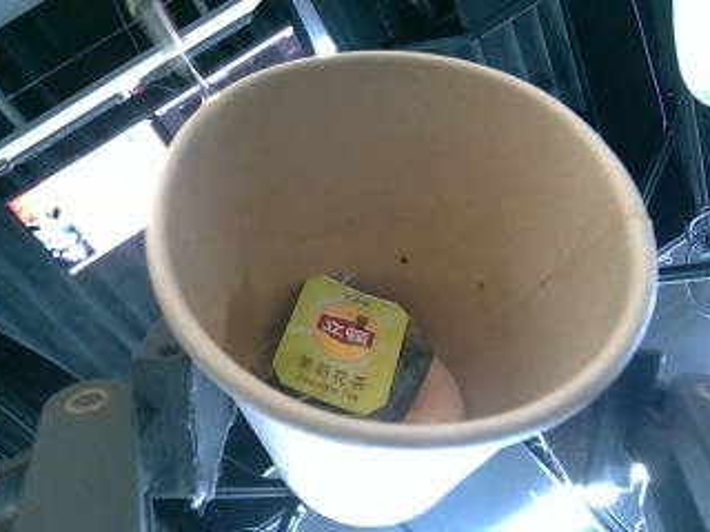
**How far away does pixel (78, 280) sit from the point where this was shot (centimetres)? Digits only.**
202.5

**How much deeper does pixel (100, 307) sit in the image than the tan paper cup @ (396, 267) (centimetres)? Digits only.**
195.8

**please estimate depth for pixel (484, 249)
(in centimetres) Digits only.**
11.1

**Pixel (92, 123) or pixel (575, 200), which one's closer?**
pixel (575, 200)

